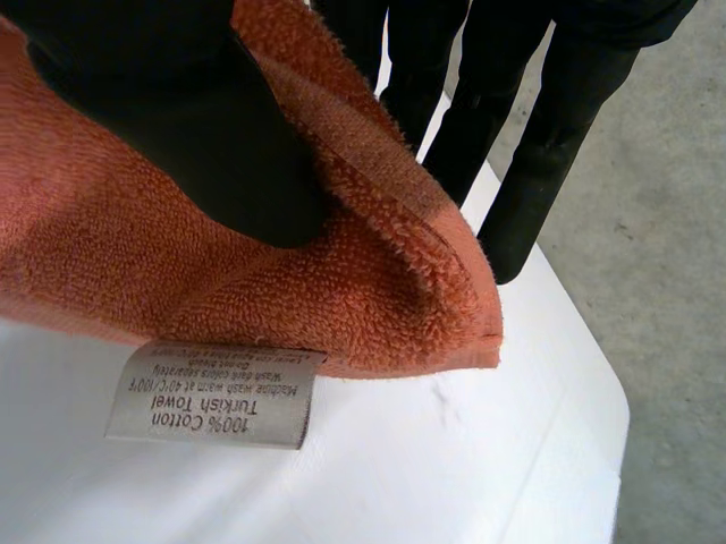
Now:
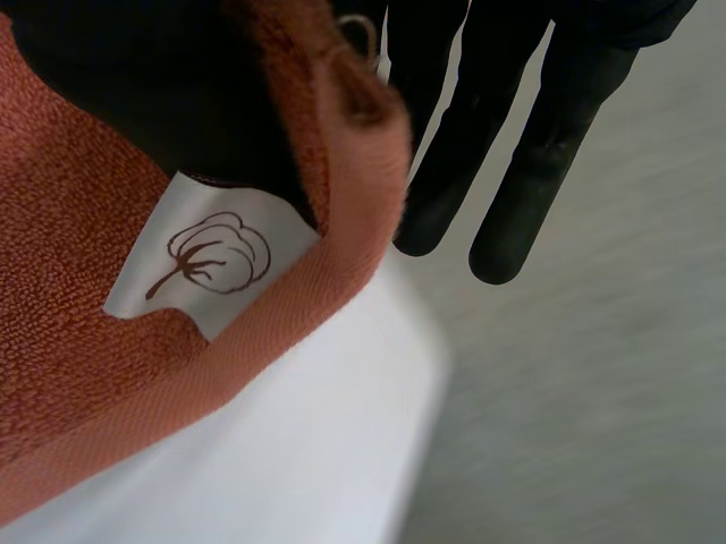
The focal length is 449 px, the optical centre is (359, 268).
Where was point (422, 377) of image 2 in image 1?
[620, 414]
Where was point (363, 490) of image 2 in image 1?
[584, 524]
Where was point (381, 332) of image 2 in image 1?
[581, 364]
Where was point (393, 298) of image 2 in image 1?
[587, 329]
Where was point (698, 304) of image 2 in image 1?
out of view
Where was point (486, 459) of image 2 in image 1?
[683, 512]
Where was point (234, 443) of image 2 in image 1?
[485, 463]
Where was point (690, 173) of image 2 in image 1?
out of view
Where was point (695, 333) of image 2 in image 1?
out of view
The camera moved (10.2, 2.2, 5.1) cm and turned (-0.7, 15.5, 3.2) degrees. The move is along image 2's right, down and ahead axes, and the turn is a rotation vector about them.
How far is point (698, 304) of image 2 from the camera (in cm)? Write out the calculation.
In image 1: out of view, so can't triangulate
Depth by eye ≈ 53.8 cm
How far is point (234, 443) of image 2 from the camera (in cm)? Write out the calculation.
In image 1: (485, 463)
Lens distortion: small
Without the rotation = (485, 463) rotated by (0.7, -15.5, -3.2) degrees = (370, 445)
Shift in x = 370 − 234 = 136 px
Pixels from centre = 370 − 359 = 11 px
Depth = (focal length × move right − pixels from centre × move ahead) / shift = (449 × 10.2 − 11 × 5.1) / 136 = (4579.8 − 56.1) / 136 = 4523.7 / 136 = 33.3 cm
